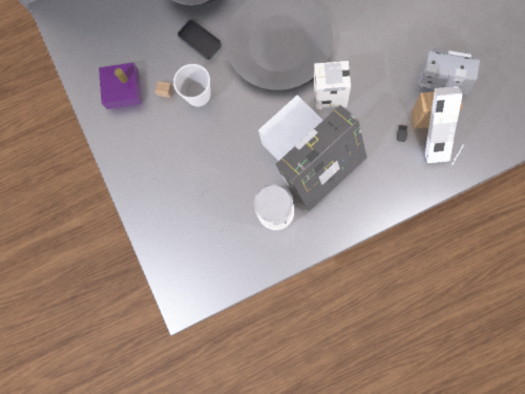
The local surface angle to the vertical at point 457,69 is 90°.
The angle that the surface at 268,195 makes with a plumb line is 90°.
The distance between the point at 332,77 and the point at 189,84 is 321 mm.
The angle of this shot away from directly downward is 12°.
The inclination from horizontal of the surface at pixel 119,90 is 0°.
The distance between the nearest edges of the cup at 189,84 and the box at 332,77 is 213 mm.
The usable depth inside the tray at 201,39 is 12 mm.
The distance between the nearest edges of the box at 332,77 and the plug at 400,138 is 115 mm.
